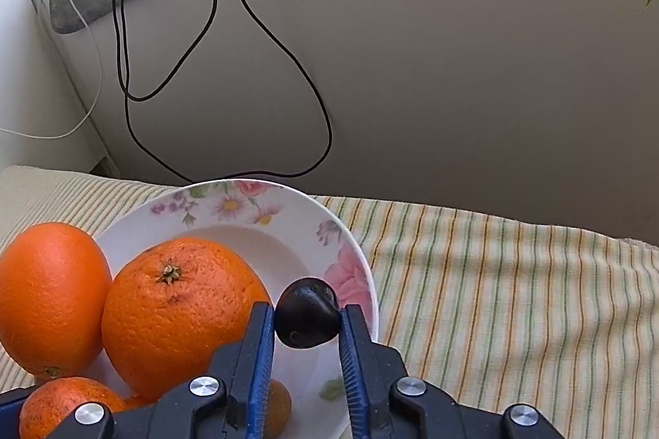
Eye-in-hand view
Jaw opening for the dark fruit? A rough figure will do. Don't use digits.
Answer: Two centimetres.
I want to know how far the dark fruit is from the camera. A rough figure will do. Don't use digits.
Answer: Eleven centimetres.
